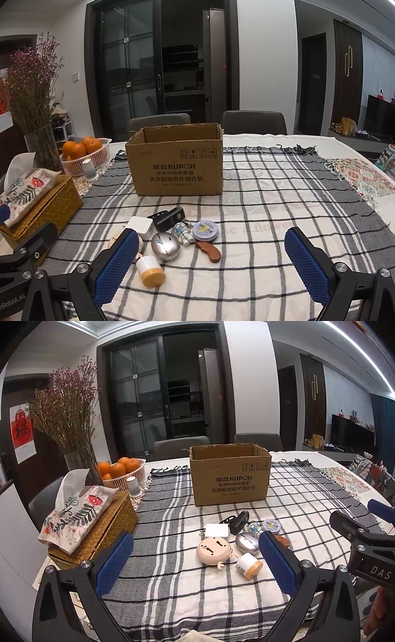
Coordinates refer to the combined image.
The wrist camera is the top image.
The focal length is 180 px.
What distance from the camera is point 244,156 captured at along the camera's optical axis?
0.658 metres

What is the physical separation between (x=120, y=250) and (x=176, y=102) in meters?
3.635

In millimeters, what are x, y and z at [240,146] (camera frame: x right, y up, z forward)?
(180, 62, 748)

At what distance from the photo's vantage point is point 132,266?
27.0 centimetres

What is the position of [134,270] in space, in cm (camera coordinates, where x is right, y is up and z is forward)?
(-11.8, -19.1, 26.3)

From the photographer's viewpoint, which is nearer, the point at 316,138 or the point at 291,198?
the point at 291,198

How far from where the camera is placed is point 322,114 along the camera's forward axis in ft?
8.649

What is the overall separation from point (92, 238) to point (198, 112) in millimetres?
3416

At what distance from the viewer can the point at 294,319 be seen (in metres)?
0.153

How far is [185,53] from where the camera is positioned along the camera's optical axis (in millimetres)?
3232

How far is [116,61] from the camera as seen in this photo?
1.553 meters

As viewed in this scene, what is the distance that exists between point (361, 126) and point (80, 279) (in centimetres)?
363.5

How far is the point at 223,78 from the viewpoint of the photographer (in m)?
1.722

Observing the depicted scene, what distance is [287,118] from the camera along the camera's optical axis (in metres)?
1.627

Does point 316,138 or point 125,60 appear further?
point 125,60

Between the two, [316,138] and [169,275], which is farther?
[316,138]

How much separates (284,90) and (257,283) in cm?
172.1

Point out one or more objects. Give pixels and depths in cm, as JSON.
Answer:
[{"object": "silver mouse", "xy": [165, 246], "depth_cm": 28.3}, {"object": "open cardboard box", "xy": [176, 161], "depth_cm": 40.9}, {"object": "round tin", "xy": [205, 230], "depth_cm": 32.6}]
